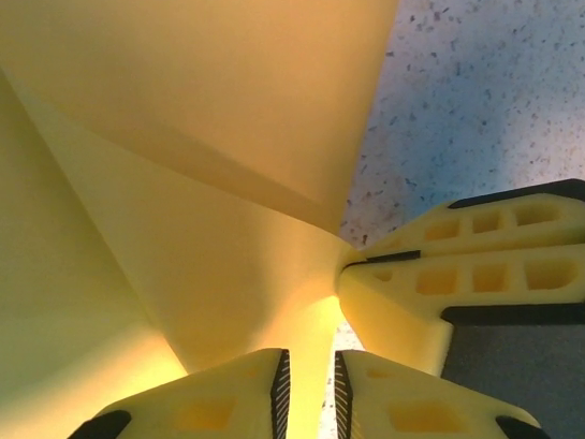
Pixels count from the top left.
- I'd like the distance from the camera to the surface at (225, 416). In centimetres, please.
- 7.0 cm
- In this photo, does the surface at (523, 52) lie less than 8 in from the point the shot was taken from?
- yep
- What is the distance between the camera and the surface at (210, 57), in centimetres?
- 9.3 cm
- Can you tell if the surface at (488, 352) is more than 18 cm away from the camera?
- nope
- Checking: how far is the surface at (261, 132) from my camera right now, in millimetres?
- 105 mm
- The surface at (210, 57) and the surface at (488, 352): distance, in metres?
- 0.086 m
